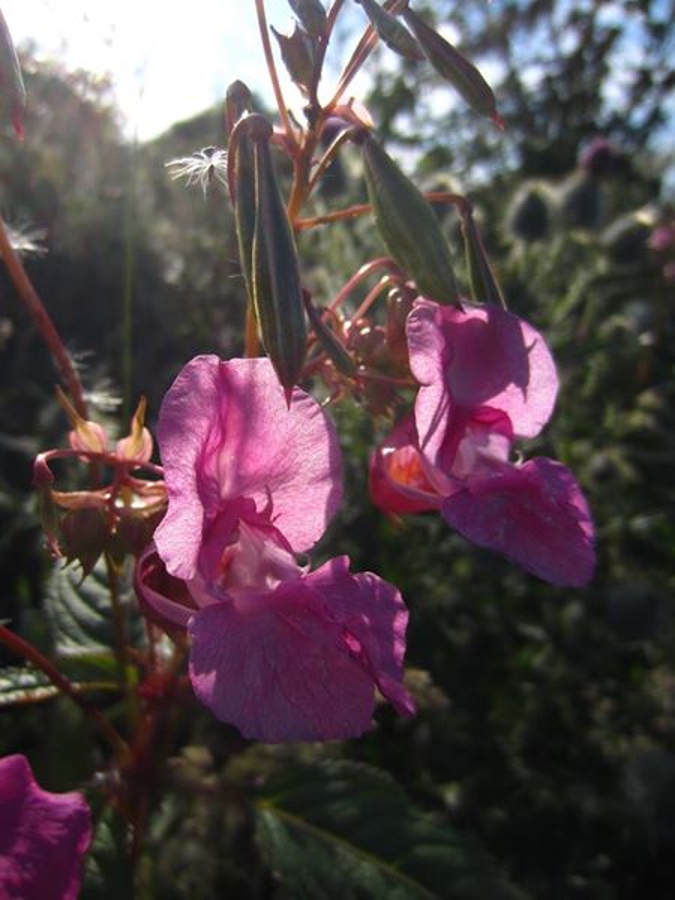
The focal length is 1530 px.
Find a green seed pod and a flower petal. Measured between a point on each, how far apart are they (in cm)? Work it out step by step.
Green seed pod: at (276, 267), depth ≈ 13.5 cm
Flower petal: at (243, 456), depth ≈ 14.9 cm
Gap in the image plane ≈ 1.7 cm
Depth gap = 14.9 - 13.5 = 1.4 cm
Distance = sqrt(gap in the image plane^2 + depth gap^2) = sqrt(1.7^2 + 1.4^2) = 2.2 cm
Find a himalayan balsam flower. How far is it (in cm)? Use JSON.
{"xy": [254, 567], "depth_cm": 15.1}
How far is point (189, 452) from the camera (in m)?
0.14
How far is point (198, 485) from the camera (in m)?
0.14
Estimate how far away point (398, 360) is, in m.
0.16
